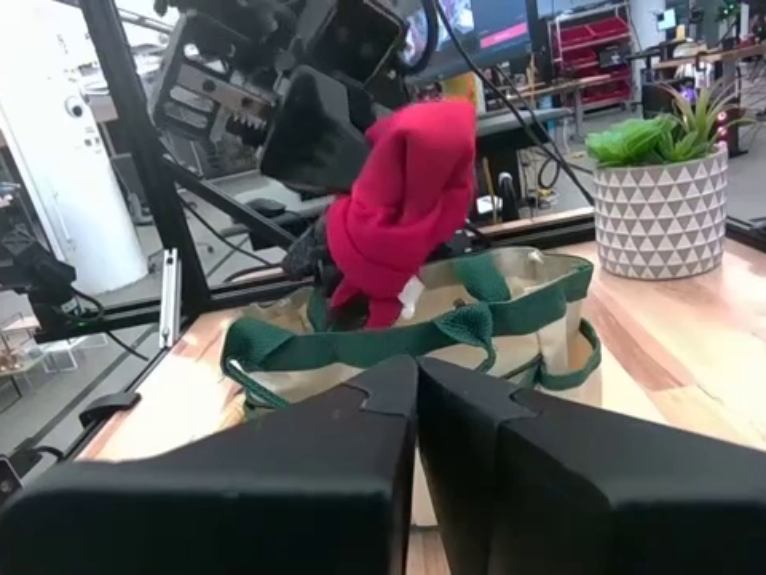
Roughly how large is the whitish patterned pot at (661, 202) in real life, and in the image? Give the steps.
Physical span ~ 12.1 cm
Edge pixels: (660, 167), (663, 278)
Apparent span = sqrt((663 - 660)**2 + (278 - 167)**2) = 111 px
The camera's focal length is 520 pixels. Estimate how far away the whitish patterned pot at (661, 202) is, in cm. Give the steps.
Distance = focal length * physical span / apparent span = 520 * 12.1 / 111 = 56.7 cm
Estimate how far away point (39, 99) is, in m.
3.632
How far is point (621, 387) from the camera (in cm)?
40.2
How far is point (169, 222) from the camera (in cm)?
75.2
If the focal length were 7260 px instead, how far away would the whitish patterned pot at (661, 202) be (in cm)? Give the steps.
Distance = focal length * physical span / apparent span = 7260 * 12.1 / 111 = 791.4 cm
